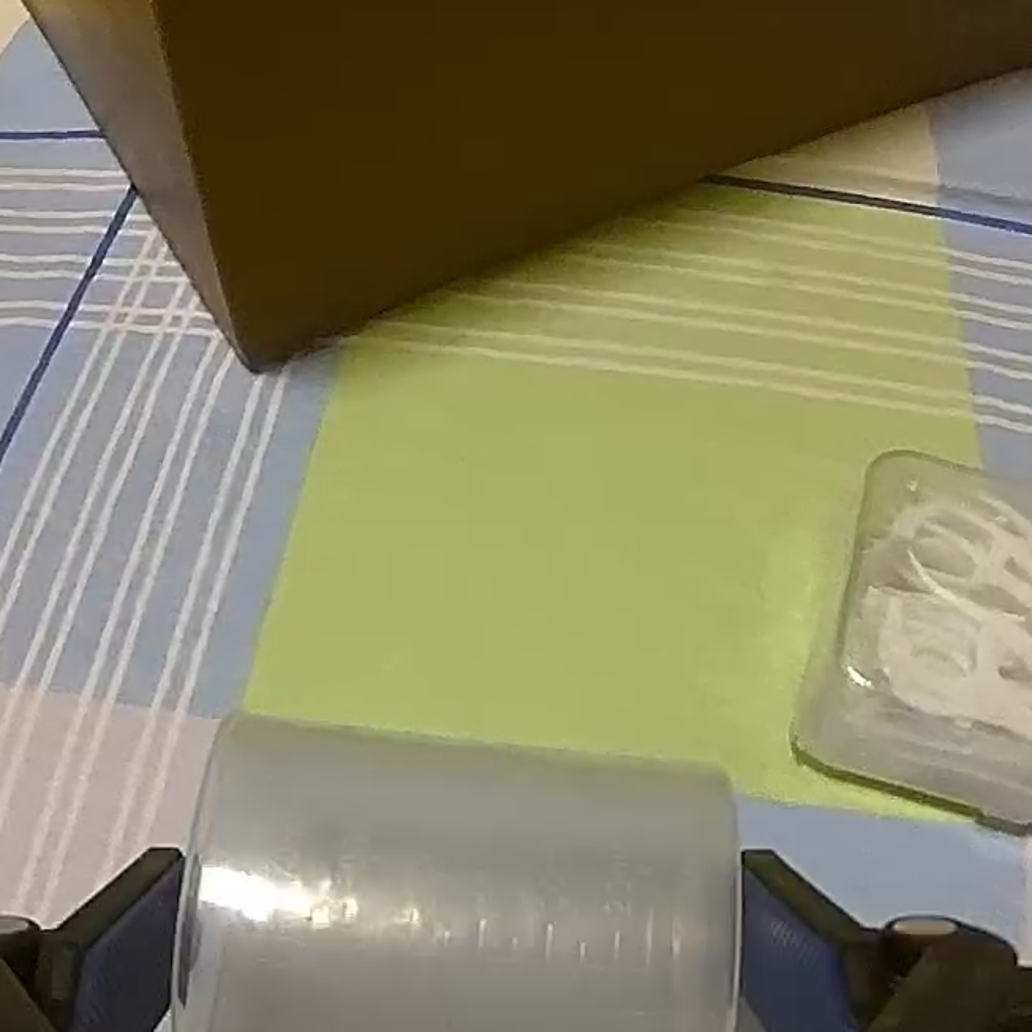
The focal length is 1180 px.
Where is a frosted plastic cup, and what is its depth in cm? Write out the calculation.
Pixel: (454, 942)
Opposite edges: (185, 895), (738, 955)
Size in pixels = √((738 - 185)² + (955 - 895)²) = 556 px
Real size ≈ 6.7 cm
Distance from the camera = focal length · real size / size in pixels = 1180 · 6.7 / 556 = 14.2 cm
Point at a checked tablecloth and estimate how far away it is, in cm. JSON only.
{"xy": [493, 465], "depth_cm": 24.7}
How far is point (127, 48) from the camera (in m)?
0.214
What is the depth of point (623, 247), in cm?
28.2
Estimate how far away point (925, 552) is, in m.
0.199
